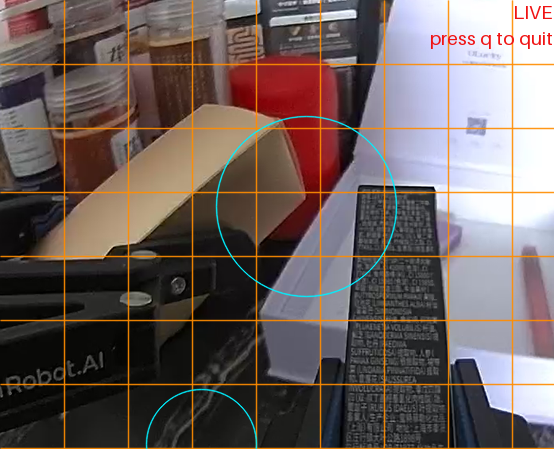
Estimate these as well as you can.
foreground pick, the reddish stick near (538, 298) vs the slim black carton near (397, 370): The slim black carton.
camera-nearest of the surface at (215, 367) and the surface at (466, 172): The surface at (215, 367).
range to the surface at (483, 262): 391 mm.
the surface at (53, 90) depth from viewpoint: 280 mm.
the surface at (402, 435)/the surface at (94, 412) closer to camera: The surface at (402, 435).
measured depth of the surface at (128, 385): 96 mm.
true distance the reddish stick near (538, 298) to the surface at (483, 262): 68 mm.
